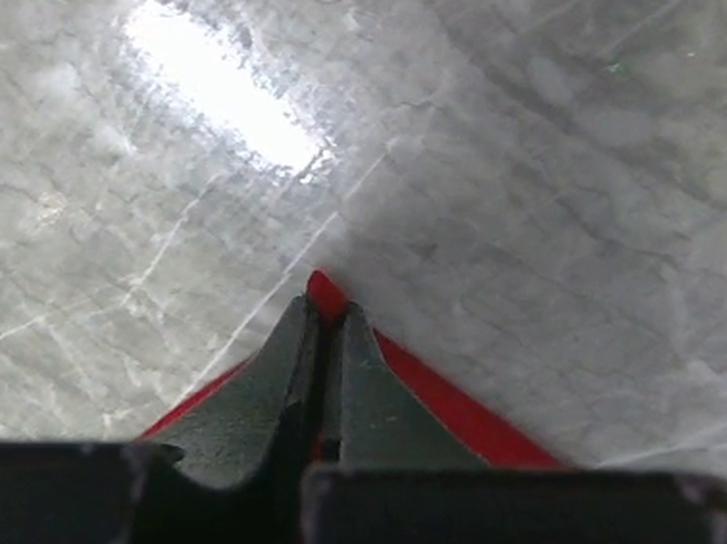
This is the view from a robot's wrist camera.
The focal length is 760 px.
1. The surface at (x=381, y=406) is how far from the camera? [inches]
3.6
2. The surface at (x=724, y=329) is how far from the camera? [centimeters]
14.4
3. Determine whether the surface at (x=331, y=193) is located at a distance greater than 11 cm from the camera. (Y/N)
Y
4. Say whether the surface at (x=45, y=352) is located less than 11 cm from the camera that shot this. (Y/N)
N
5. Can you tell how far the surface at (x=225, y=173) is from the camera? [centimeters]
14.5
